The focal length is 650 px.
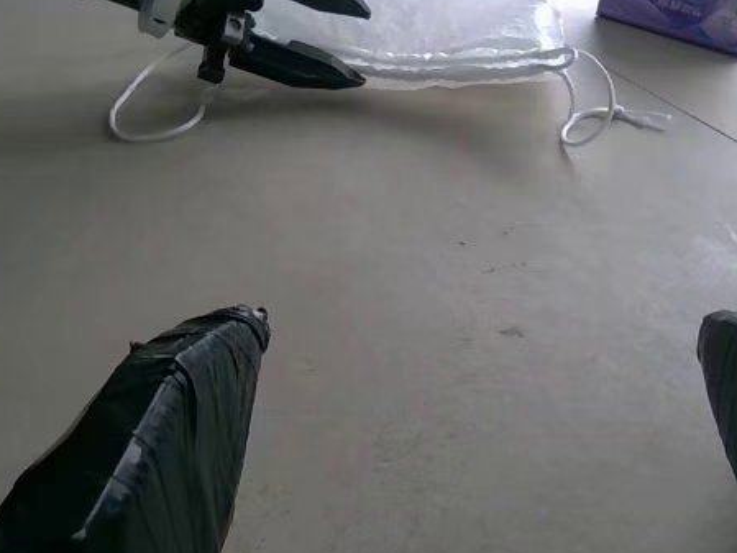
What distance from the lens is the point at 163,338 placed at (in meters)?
0.08

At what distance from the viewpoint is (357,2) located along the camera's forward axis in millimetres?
370

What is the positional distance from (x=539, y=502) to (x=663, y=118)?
10.75 inches

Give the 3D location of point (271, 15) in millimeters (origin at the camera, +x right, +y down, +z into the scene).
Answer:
(-55, -150, 374)

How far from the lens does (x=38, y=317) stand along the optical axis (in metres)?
0.23

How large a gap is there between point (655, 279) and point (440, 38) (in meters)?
0.20

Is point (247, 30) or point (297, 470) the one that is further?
point (247, 30)

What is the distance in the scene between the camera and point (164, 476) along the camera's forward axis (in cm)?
6.6

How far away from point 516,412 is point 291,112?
21.3 centimetres

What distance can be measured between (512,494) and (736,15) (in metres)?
0.41

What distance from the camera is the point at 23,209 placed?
275 mm

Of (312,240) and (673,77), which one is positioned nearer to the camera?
(312,240)

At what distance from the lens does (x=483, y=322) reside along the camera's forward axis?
0.23 meters

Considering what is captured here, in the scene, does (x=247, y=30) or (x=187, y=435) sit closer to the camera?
(x=187, y=435)

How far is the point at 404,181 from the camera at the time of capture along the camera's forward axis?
0.992ft

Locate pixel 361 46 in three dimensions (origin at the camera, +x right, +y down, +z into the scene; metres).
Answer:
(-0.003, -0.133, 0.374)

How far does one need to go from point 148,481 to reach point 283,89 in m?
0.33

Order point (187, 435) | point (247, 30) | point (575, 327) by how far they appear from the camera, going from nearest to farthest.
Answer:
point (187, 435)
point (575, 327)
point (247, 30)

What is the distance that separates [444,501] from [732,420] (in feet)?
0.35

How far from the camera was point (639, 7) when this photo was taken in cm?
46.2

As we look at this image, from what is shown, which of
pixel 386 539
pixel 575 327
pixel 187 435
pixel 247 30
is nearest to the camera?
pixel 187 435

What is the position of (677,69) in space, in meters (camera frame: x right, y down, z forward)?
(0.210, -0.141, 0.421)

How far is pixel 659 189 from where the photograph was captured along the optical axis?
0.31 metres
